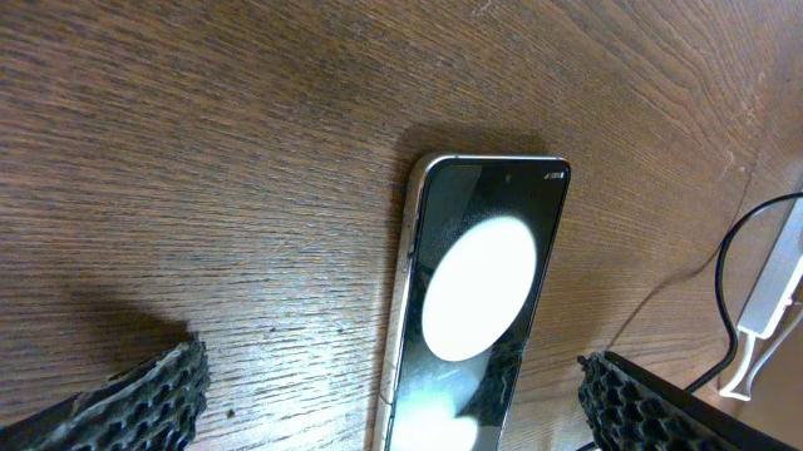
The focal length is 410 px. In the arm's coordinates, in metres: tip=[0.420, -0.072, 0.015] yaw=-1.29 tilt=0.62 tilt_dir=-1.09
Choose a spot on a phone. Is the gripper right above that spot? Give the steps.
Phone: at (483, 204)
Where the gripper would land: (338, 312)
Offset right in the picture ≈ 0.048 m
Offset up in the picture ≈ 0.028 m
Picture right, in the arm's axes = (cos(yaw), sin(yaw)) = (cos(-1.29), sin(-1.29)) = (0.277, -0.961)
Picture up, in the arm's axes = (-sin(yaw), cos(yaw)) = (0.961, 0.277)
Move = offset right × picture right + offset up × picture up = 0.048 × (0.277, -0.961) + 0.028 × (0.961, 0.277) = (0.040, -0.038) m
New position = tip + move = (0.420, -0.072) + (0.040, -0.038) = (0.460, -0.110) m
Distance to move = √(0.040² + (-0.038)²) = 0.055 m
Lined up (within 0.02 m)? 0.055 ≥ 0.02, so no
